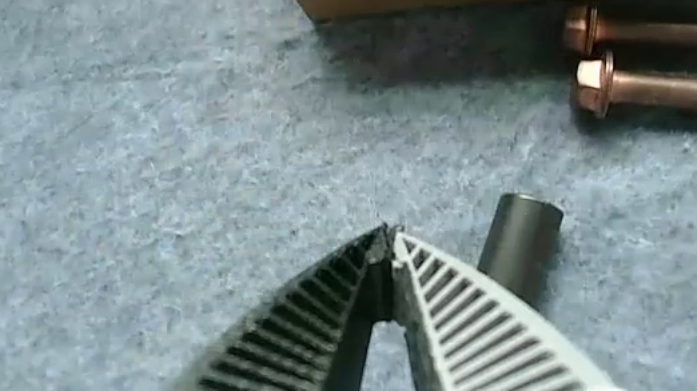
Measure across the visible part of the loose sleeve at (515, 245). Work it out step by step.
Real size ~ 1.7 cm
Endpoints: (488, 235), (552, 258)
Size in pixels = sqrt((552 - 488)**2 + (258 - 235)**2) = 68 px
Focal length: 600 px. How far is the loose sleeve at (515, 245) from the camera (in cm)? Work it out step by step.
Distance from the camera = focal length * real size / size in pixels = 600 * 1.7 / 68 = 15.0 cm
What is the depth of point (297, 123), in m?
0.196
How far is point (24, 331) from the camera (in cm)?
18.9
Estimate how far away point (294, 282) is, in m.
0.107
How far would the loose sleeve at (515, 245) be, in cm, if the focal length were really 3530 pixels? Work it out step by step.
Distance from the camera = focal length * real size / size in pixels = 3530 * 1.7 / 68 = 88.2 cm
